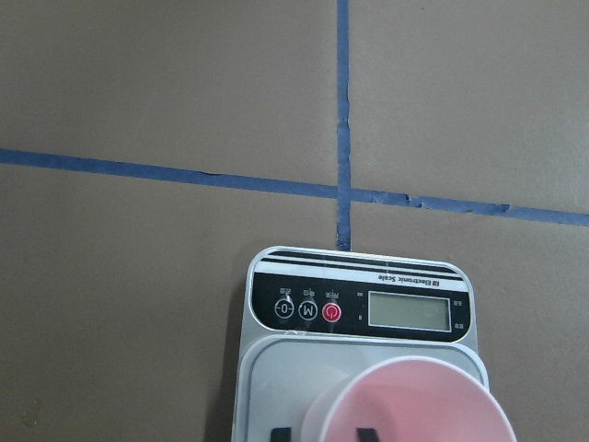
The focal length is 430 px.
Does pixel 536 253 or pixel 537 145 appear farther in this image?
pixel 537 145

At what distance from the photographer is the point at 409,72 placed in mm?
355

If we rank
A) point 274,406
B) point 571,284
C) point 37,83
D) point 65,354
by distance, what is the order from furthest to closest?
point 571,284 > point 37,83 > point 65,354 > point 274,406

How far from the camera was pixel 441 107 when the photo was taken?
350 mm

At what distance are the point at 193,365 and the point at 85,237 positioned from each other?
0.106m

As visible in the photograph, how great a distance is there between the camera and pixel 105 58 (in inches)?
12.25

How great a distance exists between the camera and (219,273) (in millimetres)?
278

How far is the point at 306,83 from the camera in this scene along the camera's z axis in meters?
0.334

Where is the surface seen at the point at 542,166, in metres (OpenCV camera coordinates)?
(0.202, -0.047, 0.349)

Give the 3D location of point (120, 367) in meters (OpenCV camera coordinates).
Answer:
(-0.103, 0.085, 0.252)

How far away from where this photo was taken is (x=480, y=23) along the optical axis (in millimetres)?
386

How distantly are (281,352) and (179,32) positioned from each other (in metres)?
0.249

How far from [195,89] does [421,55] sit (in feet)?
0.626

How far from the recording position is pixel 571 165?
355 millimetres

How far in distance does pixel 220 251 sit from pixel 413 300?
0.129 meters

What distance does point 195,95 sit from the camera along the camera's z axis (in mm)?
315

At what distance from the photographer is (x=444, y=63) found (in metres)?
0.364

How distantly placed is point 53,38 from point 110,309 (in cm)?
20.3

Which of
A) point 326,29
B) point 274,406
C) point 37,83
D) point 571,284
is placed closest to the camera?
point 274,406

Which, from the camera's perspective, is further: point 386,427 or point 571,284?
point 571,284

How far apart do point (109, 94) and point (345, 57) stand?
18.3 centimetres

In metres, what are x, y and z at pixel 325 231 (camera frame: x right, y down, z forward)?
(0.021, 0.006, 0.300)

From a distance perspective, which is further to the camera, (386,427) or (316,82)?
(316,82)
